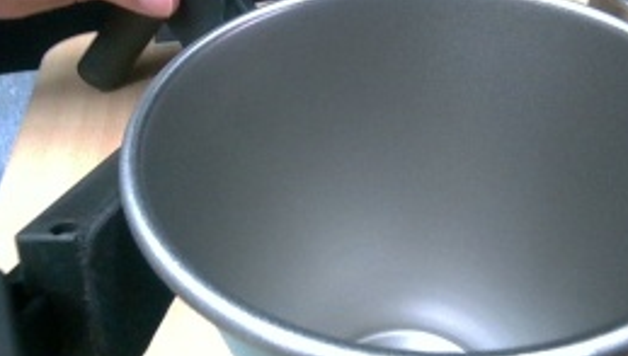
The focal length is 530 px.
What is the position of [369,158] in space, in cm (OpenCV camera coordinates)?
(1.3, -0.5, 12.1)

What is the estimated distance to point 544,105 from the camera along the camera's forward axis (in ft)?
0.318

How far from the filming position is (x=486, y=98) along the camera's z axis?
0.106m

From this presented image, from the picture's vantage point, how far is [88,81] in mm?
294

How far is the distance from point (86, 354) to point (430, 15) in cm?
8.2

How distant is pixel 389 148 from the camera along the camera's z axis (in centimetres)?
12.0

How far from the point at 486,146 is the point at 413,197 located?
2.3cm

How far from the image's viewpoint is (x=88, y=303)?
69 mm

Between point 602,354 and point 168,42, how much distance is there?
0.325 metres

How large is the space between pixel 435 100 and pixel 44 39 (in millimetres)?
1296

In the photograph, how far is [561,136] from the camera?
0.096 metres

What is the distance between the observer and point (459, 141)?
0.375 ft

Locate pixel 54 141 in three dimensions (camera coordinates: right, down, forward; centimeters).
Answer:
(-12.9, -1.9, 27.3)

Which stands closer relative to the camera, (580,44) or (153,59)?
(580,44)

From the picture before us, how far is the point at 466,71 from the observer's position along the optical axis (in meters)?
0.105

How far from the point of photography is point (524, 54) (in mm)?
96

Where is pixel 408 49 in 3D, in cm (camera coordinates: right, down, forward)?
(2.0, -2.7, 10.7)
